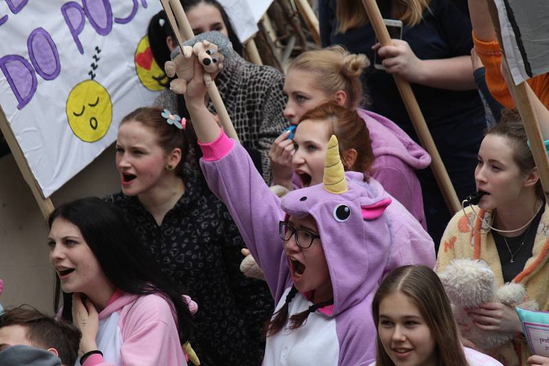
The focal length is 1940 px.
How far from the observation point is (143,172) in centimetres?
779

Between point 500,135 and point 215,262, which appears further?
point 215,262

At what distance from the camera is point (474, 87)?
27.1 ft

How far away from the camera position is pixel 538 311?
17.6 feet

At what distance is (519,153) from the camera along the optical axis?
598cm

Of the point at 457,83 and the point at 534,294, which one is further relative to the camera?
the point at 457,83

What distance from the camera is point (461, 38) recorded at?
8.23 m

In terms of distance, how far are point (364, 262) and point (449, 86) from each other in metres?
2.50

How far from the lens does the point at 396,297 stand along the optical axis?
17.0 feet

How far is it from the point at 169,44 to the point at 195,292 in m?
1.82

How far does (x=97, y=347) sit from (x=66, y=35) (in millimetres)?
2325

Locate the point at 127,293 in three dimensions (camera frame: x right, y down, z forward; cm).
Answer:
(-51, 38, 672)

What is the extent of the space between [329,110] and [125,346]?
4.51 ft

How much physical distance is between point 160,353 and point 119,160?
5.64ft

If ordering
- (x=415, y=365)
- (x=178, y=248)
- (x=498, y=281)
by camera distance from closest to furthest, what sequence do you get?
1. (x=415, y=365)
2. (x=498, y=281)
3. (x=178, y=248)

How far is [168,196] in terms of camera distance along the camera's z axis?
7.88 metres

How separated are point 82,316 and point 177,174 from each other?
148 centimetres

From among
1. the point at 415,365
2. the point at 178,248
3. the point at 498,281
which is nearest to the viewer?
the point at 415,365

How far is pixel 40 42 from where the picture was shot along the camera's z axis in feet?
26.9

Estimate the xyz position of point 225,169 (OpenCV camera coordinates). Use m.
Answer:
(-0.16, -0.04, 6.16)

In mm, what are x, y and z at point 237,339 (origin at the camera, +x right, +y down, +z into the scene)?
(-149, 637, 7867)

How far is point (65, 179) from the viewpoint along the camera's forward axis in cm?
830
